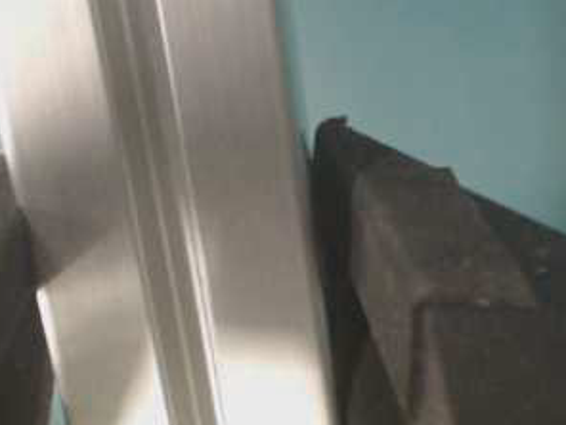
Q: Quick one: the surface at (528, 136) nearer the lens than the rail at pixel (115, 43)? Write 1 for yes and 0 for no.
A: 0
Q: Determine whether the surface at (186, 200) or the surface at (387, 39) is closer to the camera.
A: The surface at (186, 200)
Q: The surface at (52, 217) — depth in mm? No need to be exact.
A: 126mm
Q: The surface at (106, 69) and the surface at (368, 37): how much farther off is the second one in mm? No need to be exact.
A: 398mm
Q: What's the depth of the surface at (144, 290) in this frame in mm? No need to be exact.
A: 130mm
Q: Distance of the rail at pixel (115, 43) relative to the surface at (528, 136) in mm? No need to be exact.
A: 430mm
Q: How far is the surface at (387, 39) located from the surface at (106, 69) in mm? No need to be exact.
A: 407mm
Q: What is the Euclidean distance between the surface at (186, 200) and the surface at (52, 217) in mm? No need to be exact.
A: 14mm
